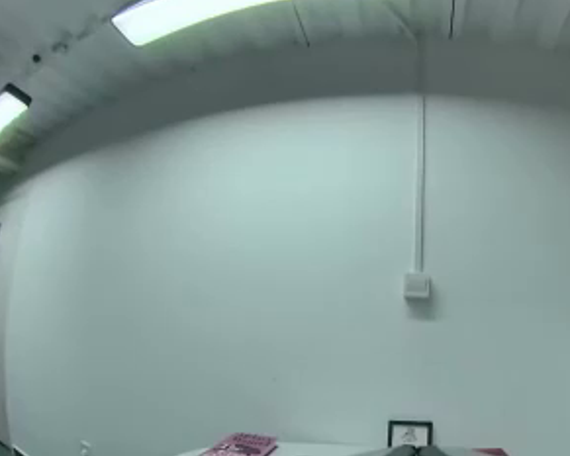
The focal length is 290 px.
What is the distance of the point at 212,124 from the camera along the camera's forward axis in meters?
1.62

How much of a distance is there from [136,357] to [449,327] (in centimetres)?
140.3

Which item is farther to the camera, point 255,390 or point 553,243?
point 255,390

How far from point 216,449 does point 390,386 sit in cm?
60.4

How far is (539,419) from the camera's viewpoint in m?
0.59

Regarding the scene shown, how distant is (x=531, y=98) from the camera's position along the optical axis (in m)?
1.00

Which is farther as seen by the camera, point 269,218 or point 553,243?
point 269,218

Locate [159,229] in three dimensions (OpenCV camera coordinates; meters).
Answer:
(-0.608, -0.006, 1.531)

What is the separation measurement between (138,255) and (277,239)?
30.52 inches

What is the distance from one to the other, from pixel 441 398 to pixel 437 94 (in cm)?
125.4

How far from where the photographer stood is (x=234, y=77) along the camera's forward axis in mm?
1705

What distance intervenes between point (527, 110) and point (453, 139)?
0.39 m

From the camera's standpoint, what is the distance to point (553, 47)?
3.438 feet

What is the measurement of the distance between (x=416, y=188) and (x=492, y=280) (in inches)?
17.84

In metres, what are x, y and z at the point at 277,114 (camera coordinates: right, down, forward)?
(-0.054, -0.532, 1.467)

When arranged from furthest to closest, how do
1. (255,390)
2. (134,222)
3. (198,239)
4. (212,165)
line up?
(134,222) → (212,165) → (198,239) → (255,390)

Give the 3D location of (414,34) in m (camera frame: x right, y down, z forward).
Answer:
(0.543, -1.001, 1.327)

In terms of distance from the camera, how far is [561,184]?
2.728 ft

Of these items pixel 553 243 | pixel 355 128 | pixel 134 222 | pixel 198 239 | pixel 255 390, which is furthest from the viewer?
pixel 134 222

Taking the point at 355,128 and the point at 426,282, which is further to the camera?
the point at 355,128

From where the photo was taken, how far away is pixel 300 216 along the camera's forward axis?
1221 mm

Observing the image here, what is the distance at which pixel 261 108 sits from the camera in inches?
59.95

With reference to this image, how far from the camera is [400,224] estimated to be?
3.412 ft
